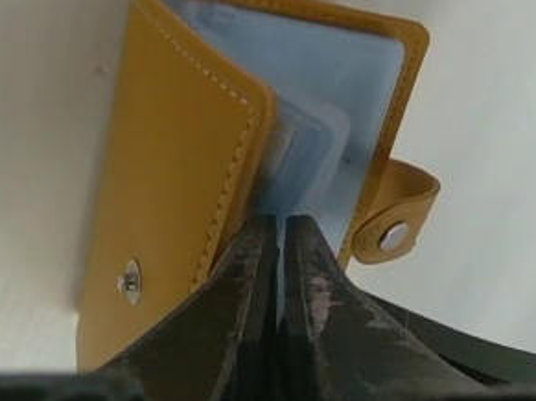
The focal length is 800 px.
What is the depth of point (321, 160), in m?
0.149
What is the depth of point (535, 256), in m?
0.440
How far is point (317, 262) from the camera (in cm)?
11.3
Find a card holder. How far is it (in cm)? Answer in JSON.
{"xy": [262, 89], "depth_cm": 13.8}
